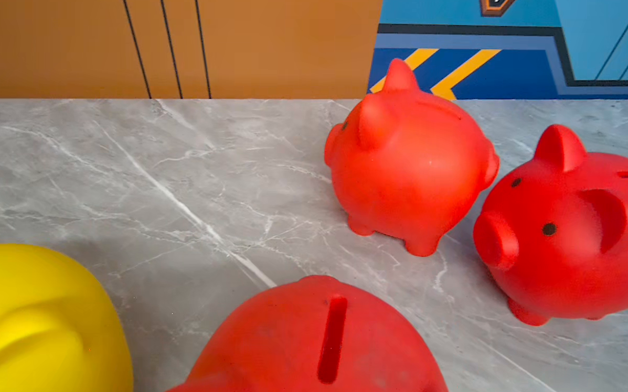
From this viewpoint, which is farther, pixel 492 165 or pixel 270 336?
pixel 492 165

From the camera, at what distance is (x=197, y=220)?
0.977 feet

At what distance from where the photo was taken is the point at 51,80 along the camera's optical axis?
16.38 inches

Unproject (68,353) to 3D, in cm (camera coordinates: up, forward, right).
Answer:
(-5.6, 12.8, -9.3)

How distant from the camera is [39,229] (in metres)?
0.279

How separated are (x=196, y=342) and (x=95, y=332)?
0.083 meters

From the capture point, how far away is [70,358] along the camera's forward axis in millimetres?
128

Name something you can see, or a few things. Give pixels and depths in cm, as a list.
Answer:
- red pig [306,344]: 9.7 cm

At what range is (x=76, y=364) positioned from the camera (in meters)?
0.131

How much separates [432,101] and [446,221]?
0.079 metres

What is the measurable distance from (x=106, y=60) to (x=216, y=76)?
0.121m

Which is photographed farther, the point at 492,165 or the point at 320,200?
the point at 320,200

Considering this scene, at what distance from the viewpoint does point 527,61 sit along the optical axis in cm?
48.3

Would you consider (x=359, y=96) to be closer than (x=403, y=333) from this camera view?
No

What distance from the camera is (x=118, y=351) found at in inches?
6.43

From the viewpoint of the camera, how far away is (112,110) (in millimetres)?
404

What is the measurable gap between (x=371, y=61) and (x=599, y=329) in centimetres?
34.6

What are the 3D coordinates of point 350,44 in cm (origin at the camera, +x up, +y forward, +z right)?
(16.8, 43.7, 4.3)
